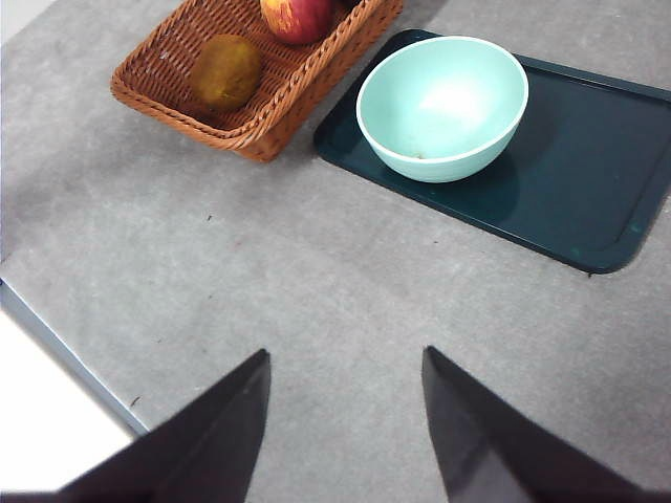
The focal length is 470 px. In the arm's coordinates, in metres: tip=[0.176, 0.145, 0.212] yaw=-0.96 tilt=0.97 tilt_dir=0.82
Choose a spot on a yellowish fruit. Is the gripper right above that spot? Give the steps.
Yellowish fruit: pixel (225, 71)
Going straight down, the gripper lands at: (436, 469)
Error right in the picture ≈ -0.145 m
Error up in the picture ≈ 0.313 m
Picture right, in the arm's axes = (cos(yaw), sin(yaw)) = (cos(-0.96), sin(-0.96)) = (0.574, -0.819)
Picture up, in the arm's axes = (-sin(yaw), cos(yaw)) = (0.819, 0.574)
Move = error right * picture right + error up * picture up = -0.145 * (0.574, -0.819) + 0.313 * (0.819, 0.574) = (0.173, 0.298) m
Target = tip + move = (0.176, 0.145) + (0.173, 0.298) = (0.349, 0.443) m
Length of the move = sqrt(0.173^2 + 0.298^2) = 0.345 m
Lined up (within 0.02 m)? 0.345 >= 0.02, so no
